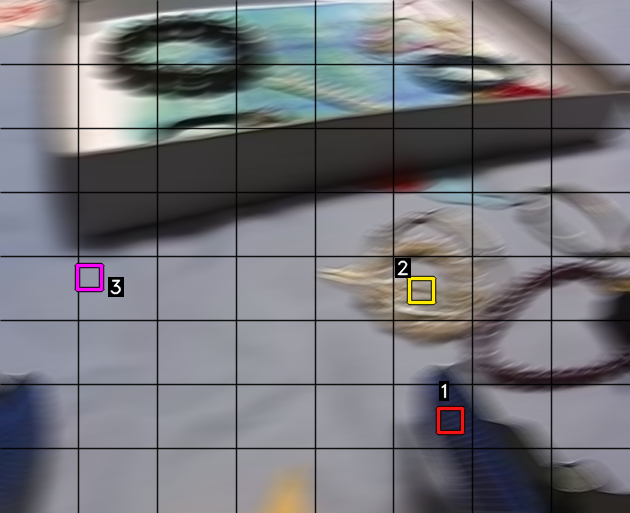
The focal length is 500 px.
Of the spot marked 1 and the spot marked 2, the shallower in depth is the spot marked 1.
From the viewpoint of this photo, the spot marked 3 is 6 in away.
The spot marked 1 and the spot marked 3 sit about 5 in from each other.
